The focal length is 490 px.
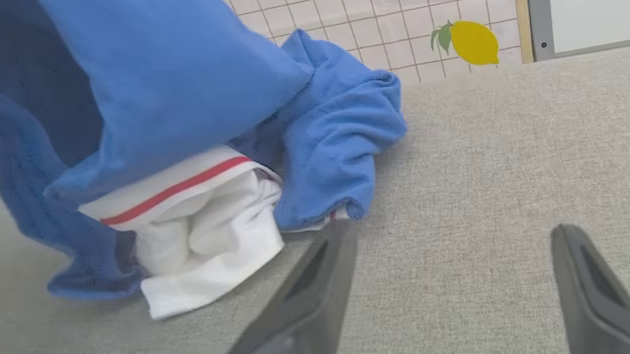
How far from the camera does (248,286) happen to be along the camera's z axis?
0.856ft

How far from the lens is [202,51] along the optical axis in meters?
0.23

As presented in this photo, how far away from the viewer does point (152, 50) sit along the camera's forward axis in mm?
223

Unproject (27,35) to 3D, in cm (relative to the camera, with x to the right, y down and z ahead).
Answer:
(-12.4, -6.3, 25.3)

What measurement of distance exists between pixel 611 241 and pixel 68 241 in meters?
0.26

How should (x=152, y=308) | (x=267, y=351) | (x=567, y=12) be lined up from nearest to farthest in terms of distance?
1. (x=267, y=351)
2. (x=152, y=308)
3. (x=567, y=12)

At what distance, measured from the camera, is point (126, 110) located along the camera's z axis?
0.722 ft

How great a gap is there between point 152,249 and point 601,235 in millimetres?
212

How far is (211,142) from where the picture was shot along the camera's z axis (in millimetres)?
247

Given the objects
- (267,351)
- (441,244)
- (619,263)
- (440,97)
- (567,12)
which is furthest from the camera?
(567,12)

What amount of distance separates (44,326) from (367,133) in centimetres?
20.0

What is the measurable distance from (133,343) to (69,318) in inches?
2.18

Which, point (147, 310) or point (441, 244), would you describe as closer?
point (441, 244)

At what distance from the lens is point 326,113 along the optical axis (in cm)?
28.6

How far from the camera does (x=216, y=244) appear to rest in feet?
0.86

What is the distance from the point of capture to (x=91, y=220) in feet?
0.89

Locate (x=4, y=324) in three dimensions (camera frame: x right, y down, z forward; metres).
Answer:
(-0.167, 0.082, 0.312)

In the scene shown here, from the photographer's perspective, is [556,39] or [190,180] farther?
[556,39]

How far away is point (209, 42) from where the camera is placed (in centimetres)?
23.5

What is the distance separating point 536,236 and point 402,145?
0.420 feet

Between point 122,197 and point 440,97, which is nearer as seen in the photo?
point 122,197

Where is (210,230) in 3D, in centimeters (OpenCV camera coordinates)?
(-4.9, 2.7, 26.2)

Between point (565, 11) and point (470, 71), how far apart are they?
0.28 m
